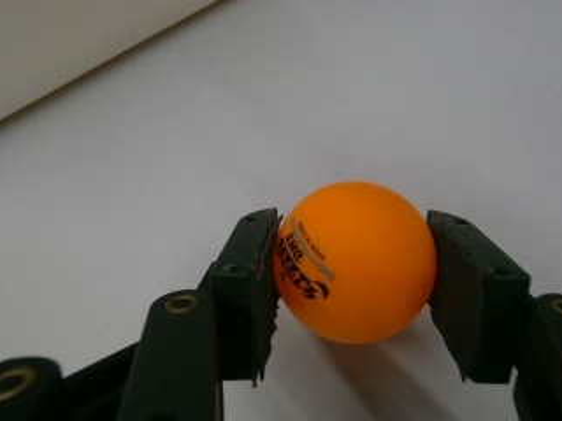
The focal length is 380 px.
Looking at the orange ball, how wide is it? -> roughly 3.1 cm
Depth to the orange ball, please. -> roughly 6.7 cm
